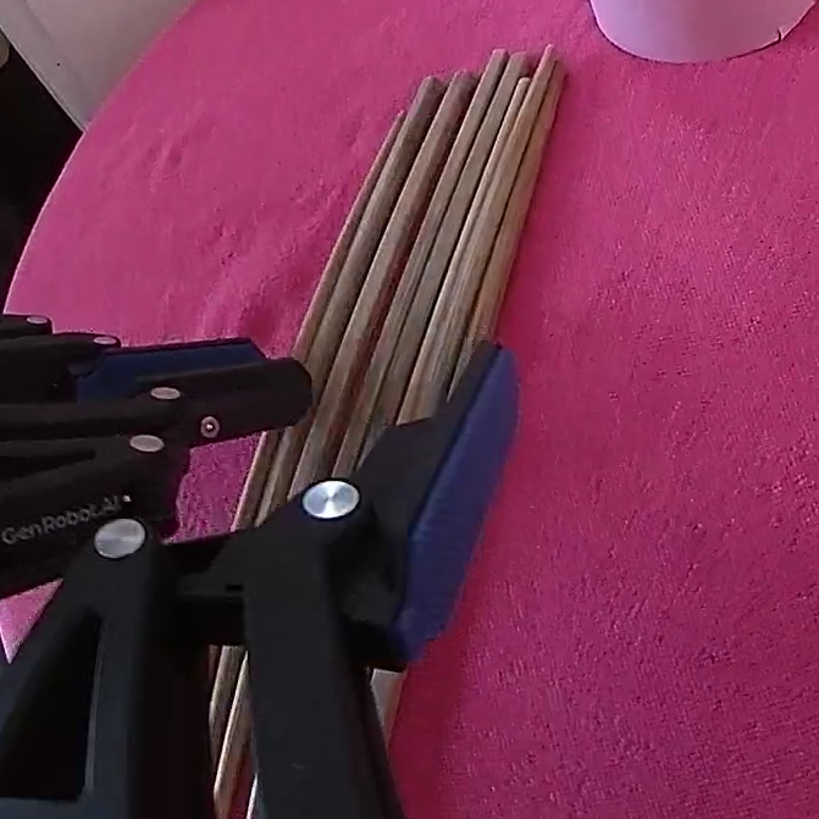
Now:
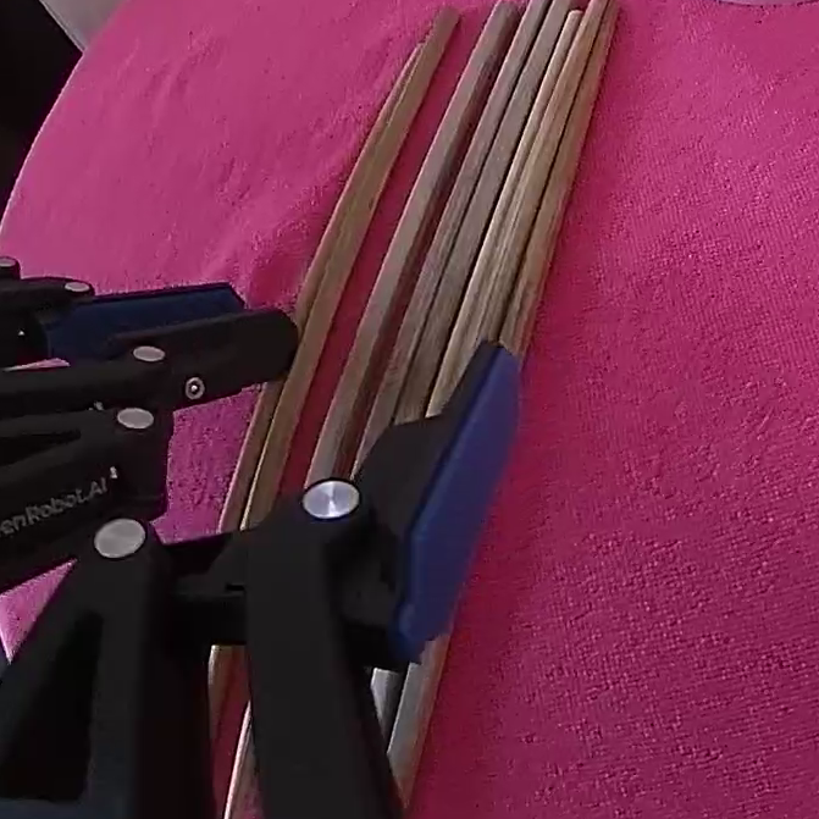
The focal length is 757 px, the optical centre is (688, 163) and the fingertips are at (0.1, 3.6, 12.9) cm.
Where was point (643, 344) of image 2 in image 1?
[583, 374]
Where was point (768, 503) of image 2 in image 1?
[697, 512]
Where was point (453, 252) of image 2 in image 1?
[415, 299]
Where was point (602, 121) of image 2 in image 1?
[548, 176]
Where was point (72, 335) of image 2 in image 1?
[101, 381]
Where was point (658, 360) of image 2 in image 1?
[596, 388]
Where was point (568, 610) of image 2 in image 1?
[518, 615]
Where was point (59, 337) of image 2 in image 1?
[89, 384]
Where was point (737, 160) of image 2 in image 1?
[670, 205]
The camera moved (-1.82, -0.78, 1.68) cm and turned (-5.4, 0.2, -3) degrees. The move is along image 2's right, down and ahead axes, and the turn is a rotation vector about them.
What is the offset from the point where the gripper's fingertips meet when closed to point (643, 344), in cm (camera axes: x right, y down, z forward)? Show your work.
Same point in image 1: (583, 374)
Lens distortion: small
Corrected for the turn = (583, 374) rotated by (5.4, -0.2, 3) degrees = (574, 293)
Disparity in x = 574 − 643 = -69 px
Pixels from centre = 574 − 688 = -114 px
Depth = (focal length × move right − pixels from centre × move ahead) ÷ disparity = (757 × (-1.82) − (-114) × 1.68) ÷ (-69) = (-1377.74 − (-191.52)) ÷ (-69) = -1186.22 ÷ (-69) = 17.2 cm
Right of the camera = (x − centre x) × depth ÷ focal length = (643 − 688) × 17.2 ÷ 757 = -1.0 cm
Down from the camera = (y − centre y) × depth ÷ focal length = (344 − 163) × 17.2 ÷ 757 = 4.1 cm
From the fingertips = (right, down, depth) − fingertips = (-1.0, 4.1, 17.2) − (0.1, 3.6, 12.9) = (-1.1, 0.5, 4.3) cm
Is that point where the fingertips would close? no
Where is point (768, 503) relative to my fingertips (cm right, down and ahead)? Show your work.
Same point in image 1: (697, 512)
Lens distortion: noticeable, but triangulation still works here
Corrected for the turn = (697, 512) rotated by (5.4, -0.2, 3) degrees = (678, 429)
Disparity in x = 678 − 768 = -90 px
Pixels from centre = 678 − 688 = -10 px
Depth = (focal length × move right − pixels from centre × move ahead) ÷ disparity = (757 × (-1.82) − (-10) × 1.68) ÷ (-90) = (-1377.74 − (-16.8)) ÷ (-90) = -1360.94 ÷ (-90) = 15.1 cm
Right of the camera ≈ 1.7 cm
Down from the camera ≈ 7.4 cm
From the fingertips = (right, down, depth) − fingertips = (1.7, 7.4, 15.1) − (0.1, 3.6, 12.9) = (1.6, 3.8, 2.2) cm
Is that point where the fingertips would close? no
